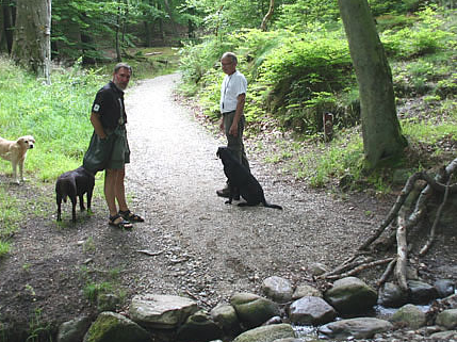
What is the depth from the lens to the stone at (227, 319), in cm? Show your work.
Edge pixels: (217, 305), (238, 332)
True size across the view ≈ 33.8 cm
Apparent size = √((238 − 217)² + (332 − 305)²) = 34 px
Focal length ≈ 400 px
Distance from the camera = focal length × true size / apparent size = 400 × 33.8 / 34 = 397.6 cm
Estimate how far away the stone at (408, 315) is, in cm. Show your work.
Edge pixels: (390, 317), (426, 317)
True size across the view ≈ 33.2 cm
Apparent size = 426 − 390 = 36 px
Distance from the camera = focal length × true size / apparent size = 400 × 33.2 / 36 = 368.9 cm
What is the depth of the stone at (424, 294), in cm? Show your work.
Edge pixels: (407, 292), (437, 292)
True size across the view ≈ 30.3 cm
Apparent size = 437 − 407 = 30 px
Distance from the camera = focal length × true size / apparent size = 400 × 30.3 / 30 = 404.0 cm
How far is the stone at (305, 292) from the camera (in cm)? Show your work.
Edge pixels: (292, 296), (321, 293)
True size across the view ≈ 31.3 cm
Apparent size = √((321 − 292)² + (296 − 293)²) = 29 px
Distance from the camera = focal length × true size / apparent size = 400 × 31.3 / 29 = 431.7 cm
